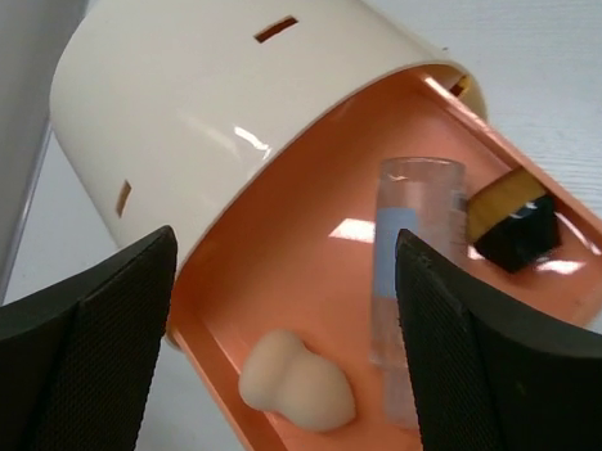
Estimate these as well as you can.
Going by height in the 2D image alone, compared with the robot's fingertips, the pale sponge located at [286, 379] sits lower.
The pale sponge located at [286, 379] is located 12 centimetres from the end effector's fingertips.
